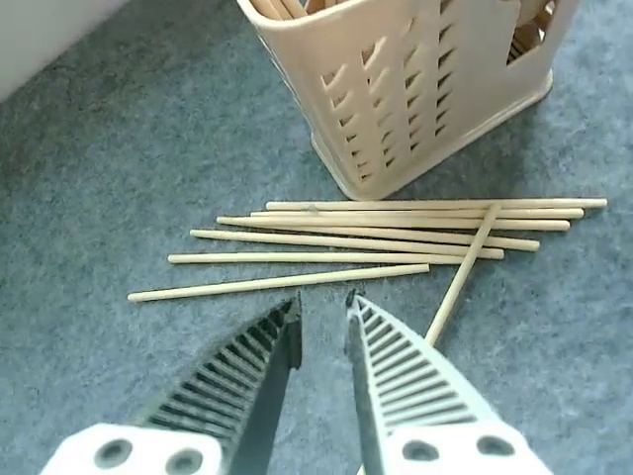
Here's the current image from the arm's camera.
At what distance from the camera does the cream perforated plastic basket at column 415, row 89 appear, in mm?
192 millimetres
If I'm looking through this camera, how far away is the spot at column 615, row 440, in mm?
211 millimetres
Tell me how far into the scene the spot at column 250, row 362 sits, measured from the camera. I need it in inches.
4.0 inches
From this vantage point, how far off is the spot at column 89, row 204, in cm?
33.6 centimetres
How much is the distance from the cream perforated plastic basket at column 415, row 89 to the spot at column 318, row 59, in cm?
6.0 centimetres
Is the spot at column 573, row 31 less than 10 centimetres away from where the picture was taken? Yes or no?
no
